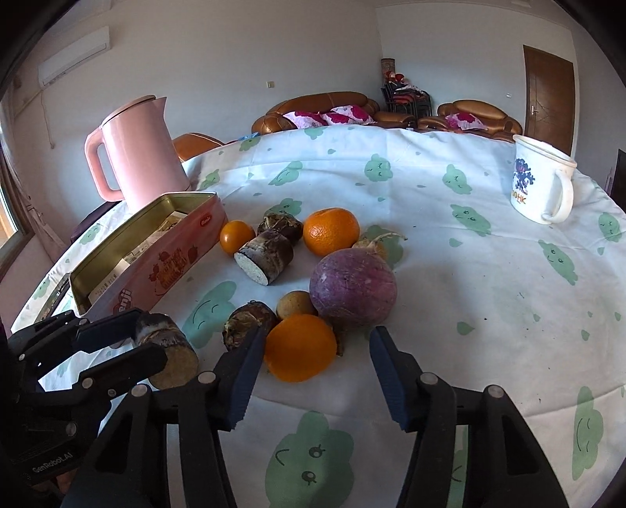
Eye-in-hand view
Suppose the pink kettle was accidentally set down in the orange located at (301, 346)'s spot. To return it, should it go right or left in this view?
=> left
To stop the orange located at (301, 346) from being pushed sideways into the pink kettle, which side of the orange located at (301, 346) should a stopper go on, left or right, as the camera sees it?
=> left
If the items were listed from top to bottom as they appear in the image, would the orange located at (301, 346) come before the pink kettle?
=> no
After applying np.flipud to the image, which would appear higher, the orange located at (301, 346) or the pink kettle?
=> the orange
